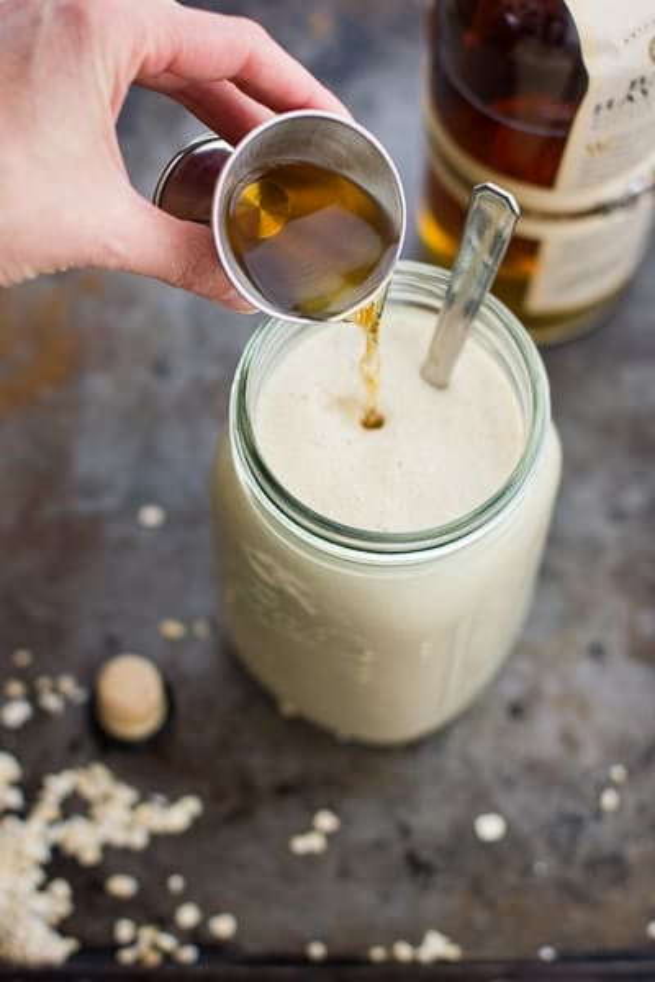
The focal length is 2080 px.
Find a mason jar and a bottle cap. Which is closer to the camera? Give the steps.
Mason jar: pixel (382, 586), depth ≈ 57.1 cm
Bottle cap: pixel (130, 698), depth ≈ 66.5 cm
Depths: 57.1 < 66.5
Closer: mason jar
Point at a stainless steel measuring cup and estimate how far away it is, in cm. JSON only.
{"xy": [271, 146], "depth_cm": 51.5}
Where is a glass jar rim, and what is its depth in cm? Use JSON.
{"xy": [393, 542], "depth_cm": 54.1}
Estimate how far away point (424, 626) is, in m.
0.587
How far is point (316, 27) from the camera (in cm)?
77.2
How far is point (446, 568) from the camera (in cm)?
56.9
